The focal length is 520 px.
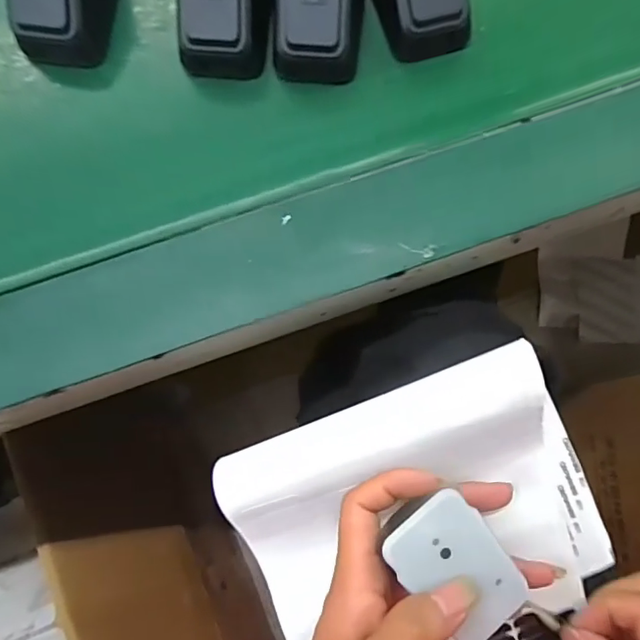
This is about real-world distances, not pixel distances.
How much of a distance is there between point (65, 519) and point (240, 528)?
37.4 cm

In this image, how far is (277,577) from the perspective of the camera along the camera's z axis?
268 millimetres

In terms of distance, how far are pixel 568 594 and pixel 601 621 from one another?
2.7cm

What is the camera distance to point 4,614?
55.0cm

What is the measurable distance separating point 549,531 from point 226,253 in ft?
0.748

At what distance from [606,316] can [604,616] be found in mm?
842

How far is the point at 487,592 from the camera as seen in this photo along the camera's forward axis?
0.213m

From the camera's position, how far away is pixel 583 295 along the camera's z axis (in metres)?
0.974

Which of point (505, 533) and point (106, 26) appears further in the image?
point (106, 26)

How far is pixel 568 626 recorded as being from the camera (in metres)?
0.245

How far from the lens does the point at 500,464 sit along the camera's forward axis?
25.3 cm

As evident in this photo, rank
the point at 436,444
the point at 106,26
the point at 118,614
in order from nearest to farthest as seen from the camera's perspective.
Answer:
1. the point at 436,444
2. the point at 106,26
3. the point at 118,614

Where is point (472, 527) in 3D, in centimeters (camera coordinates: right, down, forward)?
(6.9, 9.3, 21.3)

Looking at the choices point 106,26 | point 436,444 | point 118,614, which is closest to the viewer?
point 436,444

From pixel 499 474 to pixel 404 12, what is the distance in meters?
0.233

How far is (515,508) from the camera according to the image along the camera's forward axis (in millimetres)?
265

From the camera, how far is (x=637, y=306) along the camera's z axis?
98.1cm

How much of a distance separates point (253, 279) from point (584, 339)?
0.856 meters

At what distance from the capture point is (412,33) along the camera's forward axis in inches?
10.99

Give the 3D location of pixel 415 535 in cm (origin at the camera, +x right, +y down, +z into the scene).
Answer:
(4.2, 9.4, 20.9)

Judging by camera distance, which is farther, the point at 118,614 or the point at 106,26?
the point at 118,614

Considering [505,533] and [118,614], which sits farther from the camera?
[118,614]

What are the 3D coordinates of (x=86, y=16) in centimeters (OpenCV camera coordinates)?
(-10.8, -13.8, 28.7)
